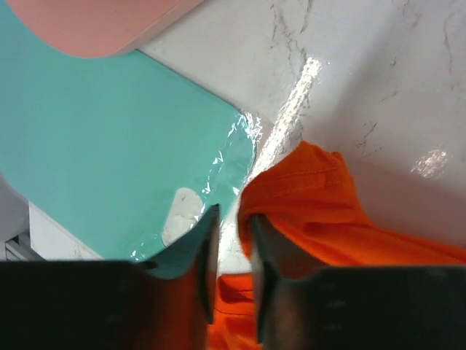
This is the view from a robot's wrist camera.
What direction, left or right, puts the gripper in line with the orange cloth at column 304, row 195? Reply in plain English.
Confirmed: right.
how far forward along the tool axis is the orange cloth at column 304, row 195 relative to the finger tips
I need it in inches. Reply in plain English.
0.5 inches along the approach axis.
